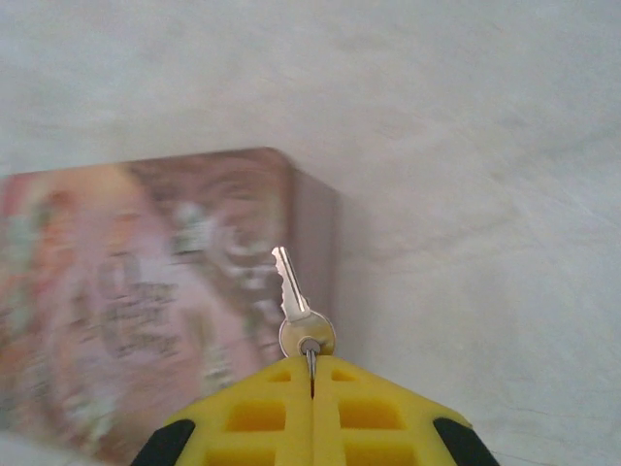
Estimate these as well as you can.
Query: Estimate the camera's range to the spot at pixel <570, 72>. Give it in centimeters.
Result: 21.6 centimetres
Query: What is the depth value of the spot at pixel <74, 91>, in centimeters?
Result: 39.2 centimetres
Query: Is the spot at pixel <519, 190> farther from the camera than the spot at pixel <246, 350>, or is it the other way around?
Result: the spot at pixel <519, 190>
